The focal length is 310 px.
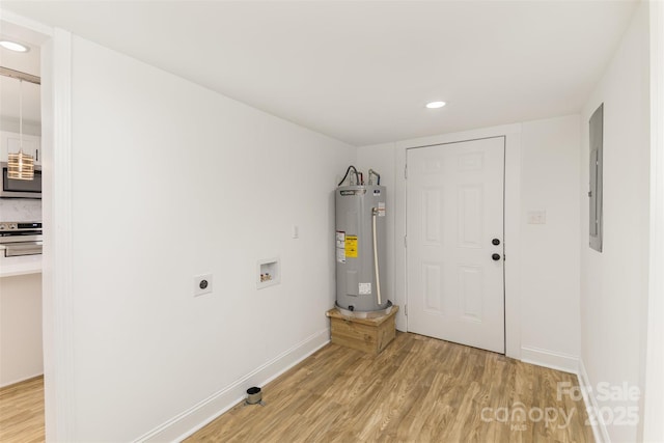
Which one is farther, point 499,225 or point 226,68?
point 499,225

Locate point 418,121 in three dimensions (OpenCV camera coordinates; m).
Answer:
(0.78, -0.90, 2.76)

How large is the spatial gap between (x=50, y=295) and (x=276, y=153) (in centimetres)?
173

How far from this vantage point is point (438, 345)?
10.3 ft

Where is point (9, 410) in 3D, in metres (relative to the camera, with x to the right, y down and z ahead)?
(-2.21, 1.30, 2.11)

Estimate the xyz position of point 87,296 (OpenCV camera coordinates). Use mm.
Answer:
(-1181, 361, 1485)

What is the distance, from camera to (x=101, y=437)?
5.05 feet

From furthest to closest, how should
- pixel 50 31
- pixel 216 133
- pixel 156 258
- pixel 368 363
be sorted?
pixel 368 363, pixel 216 133, pixel 156 258, pixel 50 31

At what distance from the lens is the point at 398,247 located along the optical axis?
3508mm

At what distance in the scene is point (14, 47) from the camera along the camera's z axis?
1.60 m

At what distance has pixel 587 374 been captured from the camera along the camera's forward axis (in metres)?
2.23

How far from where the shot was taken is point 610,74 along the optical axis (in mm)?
1673

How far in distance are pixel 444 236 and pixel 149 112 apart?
277 centimetres

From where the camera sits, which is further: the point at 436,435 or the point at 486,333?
the point at 486,333

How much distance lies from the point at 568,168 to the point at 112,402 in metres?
3.57

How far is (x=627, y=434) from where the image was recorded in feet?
4.39

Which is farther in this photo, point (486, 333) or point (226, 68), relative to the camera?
point (486, 333)

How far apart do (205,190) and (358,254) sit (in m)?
1.63

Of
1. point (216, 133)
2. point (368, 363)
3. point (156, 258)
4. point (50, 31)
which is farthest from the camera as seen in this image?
point (368, 363)

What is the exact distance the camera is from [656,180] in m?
1.02

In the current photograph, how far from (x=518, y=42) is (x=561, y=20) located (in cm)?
18

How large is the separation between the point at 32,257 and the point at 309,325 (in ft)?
9.31

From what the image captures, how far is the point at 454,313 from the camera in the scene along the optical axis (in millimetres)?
3191
